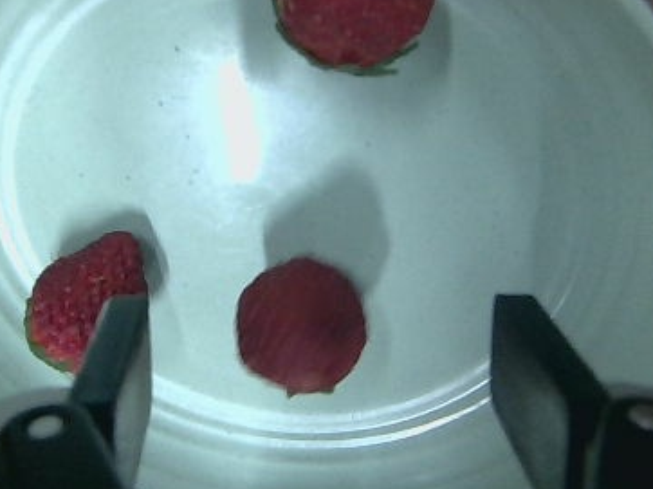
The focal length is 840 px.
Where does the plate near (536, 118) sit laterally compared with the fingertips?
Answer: Looks like 4.7 cm to the right.
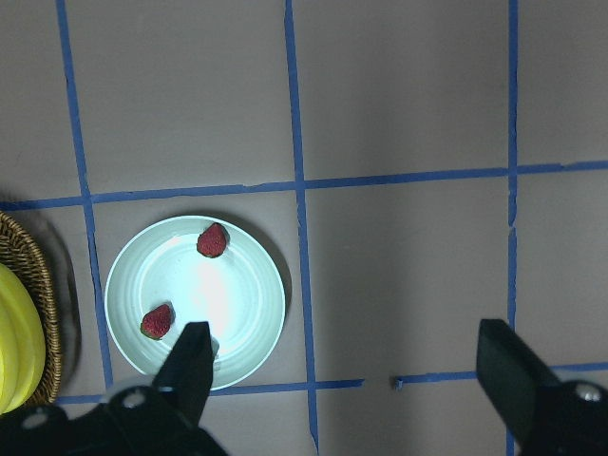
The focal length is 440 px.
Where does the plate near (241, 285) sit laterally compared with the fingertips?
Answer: Looks like 9.8 cm to the left.
